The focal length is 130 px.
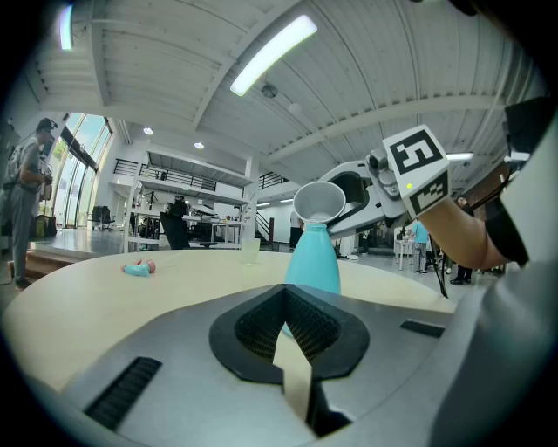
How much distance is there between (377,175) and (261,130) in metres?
2.870

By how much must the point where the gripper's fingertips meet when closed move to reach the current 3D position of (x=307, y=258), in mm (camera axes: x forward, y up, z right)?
(40, 10, 23)

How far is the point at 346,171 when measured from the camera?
0.200m

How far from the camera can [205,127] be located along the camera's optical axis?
2.118m

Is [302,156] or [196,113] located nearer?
[196,113]

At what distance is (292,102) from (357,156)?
6.933ft

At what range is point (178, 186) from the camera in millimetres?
1558

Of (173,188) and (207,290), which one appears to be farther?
(173,188)

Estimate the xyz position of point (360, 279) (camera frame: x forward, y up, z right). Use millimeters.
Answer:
(324, -165, 227)

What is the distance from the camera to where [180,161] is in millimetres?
1644

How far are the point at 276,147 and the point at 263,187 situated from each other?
295.3cm

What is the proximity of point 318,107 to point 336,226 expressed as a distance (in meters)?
2.425

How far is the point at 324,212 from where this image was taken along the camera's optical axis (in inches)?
8.75

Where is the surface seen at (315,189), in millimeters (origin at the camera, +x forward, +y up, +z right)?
(211, 55, 57)

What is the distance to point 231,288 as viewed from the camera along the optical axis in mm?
255

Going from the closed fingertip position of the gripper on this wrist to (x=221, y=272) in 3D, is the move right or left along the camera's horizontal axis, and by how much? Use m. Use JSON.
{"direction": "left", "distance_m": 0.180}

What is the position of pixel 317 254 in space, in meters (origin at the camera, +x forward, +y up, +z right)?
(0.150, -0.039, 0.044)

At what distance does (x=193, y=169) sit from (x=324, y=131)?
2468mm

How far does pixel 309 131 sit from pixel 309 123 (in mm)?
407

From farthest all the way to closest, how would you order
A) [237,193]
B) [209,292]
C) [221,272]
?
[237,193] > [221,272] > [209,292]

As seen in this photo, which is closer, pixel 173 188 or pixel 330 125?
pixel 173 188

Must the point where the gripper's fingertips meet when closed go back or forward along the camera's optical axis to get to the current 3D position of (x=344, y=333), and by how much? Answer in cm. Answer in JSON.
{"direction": "back", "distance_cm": 5.2}

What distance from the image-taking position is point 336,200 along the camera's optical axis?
0.201 metres

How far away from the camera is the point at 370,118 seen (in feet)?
5.131

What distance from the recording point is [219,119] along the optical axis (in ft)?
6.444

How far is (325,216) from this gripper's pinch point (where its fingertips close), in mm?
140

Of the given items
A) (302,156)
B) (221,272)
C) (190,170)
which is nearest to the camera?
(221,272)
